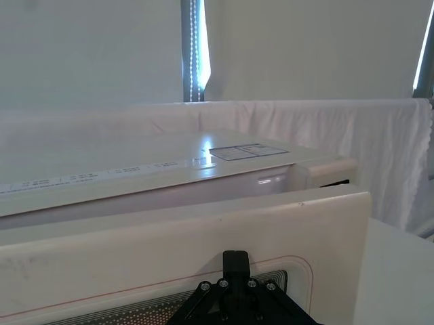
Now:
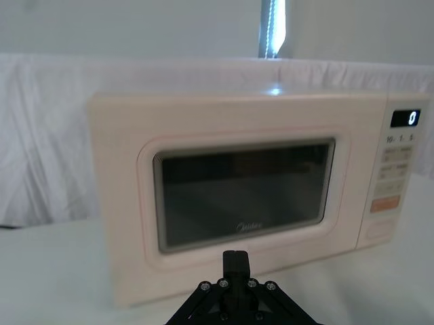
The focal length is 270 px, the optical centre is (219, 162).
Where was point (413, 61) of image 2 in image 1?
[339, 91]
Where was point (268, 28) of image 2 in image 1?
[191, 64]
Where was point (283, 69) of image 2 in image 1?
[204, 114]
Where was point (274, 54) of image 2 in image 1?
[200, 91]
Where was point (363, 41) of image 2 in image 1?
[292, 74]
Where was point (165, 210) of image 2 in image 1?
out of view
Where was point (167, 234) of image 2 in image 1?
out of view
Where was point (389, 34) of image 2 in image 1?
[315, 67]
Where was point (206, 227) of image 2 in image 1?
out of view
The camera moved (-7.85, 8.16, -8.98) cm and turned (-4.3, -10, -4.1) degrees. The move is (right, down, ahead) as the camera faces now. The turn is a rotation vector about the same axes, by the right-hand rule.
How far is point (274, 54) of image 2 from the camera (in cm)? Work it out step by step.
In image 1: (200, 91)
Lens distortion: small
With the camera's turn undone = (200, 91) rotated by (4.3, 10, 4.1) degrees = (253, 69)
Parallax in x = 253 − 274 = -21 px
Pixels from centre = 253 − 219 = 34 px
Depth = (focal length × move right − pixels from centre × move ahead) / parallax = (270 × (-7.85) − 34 × (-8.98)) / (-21) = (-2119.5 − (-305.32)) / (-21) = -1814.18 / (-21) = 86.4 cm
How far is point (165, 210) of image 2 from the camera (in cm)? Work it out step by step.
In image 1: out of view, so can't triangulate
Depth by eye ≈ 28.8 cm
